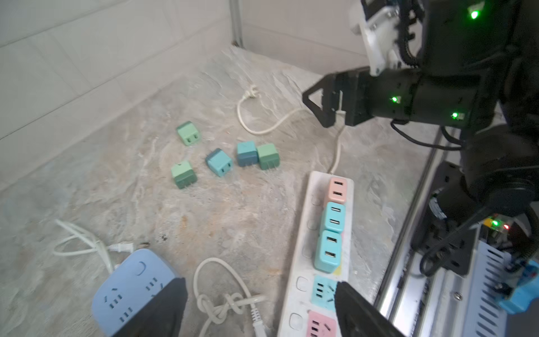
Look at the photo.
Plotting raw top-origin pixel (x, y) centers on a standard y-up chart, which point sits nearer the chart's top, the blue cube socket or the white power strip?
The blue cube socket
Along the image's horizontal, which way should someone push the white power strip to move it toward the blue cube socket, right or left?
Left
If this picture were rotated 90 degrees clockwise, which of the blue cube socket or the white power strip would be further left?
The blue cube socket
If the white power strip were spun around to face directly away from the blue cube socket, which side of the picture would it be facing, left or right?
Right
